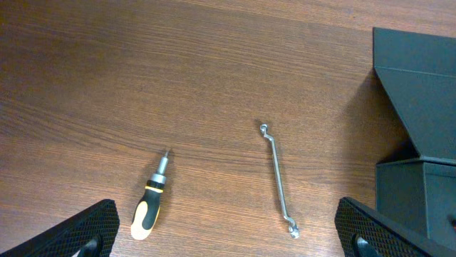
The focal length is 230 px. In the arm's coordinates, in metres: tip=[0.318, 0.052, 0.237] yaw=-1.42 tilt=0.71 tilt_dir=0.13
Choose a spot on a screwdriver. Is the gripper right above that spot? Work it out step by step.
Screwdriver: at (147, 207)
Spot straight below the gripper: (223, 195)
Offset right in the image ≈ -0.097 m
Offset up in the image ≈ -0.016 m
Image right, in the arm's axes = (cos(yaw), sin(yaw)) = (cos(-1.42), sin(-1.42)) = (0.150, -0.989)
Image up, in the arm's axes = (-sin(yaw), cos(yaw)) = (0.989, 0.150)
Move = offset right × image right + offset up × image up = -0.097 × (0.150, -0.989) + (-0.016) × (0.989, 0.150) = (-0.030, 0.094) m
Target = tip + move = (0.318, 0.052) + (-0.030, 0.094) = (0.288, 0.146) m
Distance to move = √((-0.030)² + 0.094²) = 0.099 m
Lined up (within 0.02 m)? 0.099 ≥ 0.02, so no
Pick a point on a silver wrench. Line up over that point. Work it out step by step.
Silver wrench: at (293, 229)
Spot straight below the gripper: (223, 195)
Offset right in the image ≈ 0.096 m
Offset up in the image ≈ -0.044 m
Image right, in the arm's axes = (cos(yaw), sin(yaw)) = (cos(-1.42), sin(-1.42)) = (0.150, -0.989)
Image up, in the arm's axes = (-sin(yaw), cos(yaw)) = (0.989, 0.150)
Move = offset right × image right + offset up × image up = 0.096 × (0.150, -0.989) + (-0.044) × (0.989, 0.150) = (-0.029, -0.102) m
Target = tip + move = (0.318, 0.052) + (-0.029, -0.102) = (0.289, -0.050) m
Distance to move = √((-0.029)² + (-0.102)²) = 0.106 m
Lined up before moving (within 0.02 m)? 0.106 ≥ 0.02, so no
